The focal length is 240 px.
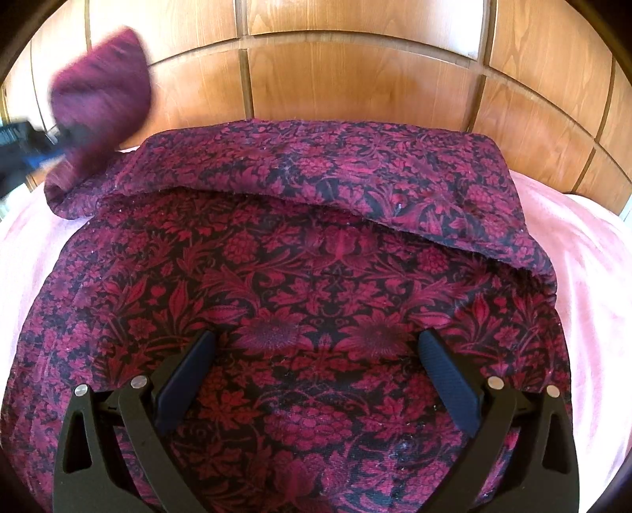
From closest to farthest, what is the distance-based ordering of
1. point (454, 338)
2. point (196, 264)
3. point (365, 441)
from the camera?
point (365, 441), point (454, 338), point (196, 264)

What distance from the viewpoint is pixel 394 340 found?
0.12 metres

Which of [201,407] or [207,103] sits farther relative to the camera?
[207,103]

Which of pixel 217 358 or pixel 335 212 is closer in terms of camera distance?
pixel 217 358

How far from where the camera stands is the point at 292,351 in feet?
0.39

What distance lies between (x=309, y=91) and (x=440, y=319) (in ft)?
1.26

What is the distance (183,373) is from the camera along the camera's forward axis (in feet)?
0.27

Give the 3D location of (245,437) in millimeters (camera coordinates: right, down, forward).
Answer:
(-32, 82, 91)

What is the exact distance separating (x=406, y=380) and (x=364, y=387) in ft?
0.07

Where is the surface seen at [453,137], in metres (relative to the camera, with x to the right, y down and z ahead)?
(0.146, -0.133, 0.199)

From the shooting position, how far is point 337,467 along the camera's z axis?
0.08 metres

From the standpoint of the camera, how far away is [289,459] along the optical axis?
0.282 feet

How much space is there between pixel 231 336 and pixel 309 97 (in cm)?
38.5

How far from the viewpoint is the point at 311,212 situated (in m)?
0.18

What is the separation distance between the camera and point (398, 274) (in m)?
0.14

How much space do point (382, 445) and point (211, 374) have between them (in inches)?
3.62

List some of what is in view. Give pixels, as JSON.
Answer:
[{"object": "soft pale pink blanket", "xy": [593, 276]}]

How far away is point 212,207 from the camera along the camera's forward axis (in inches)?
7.13
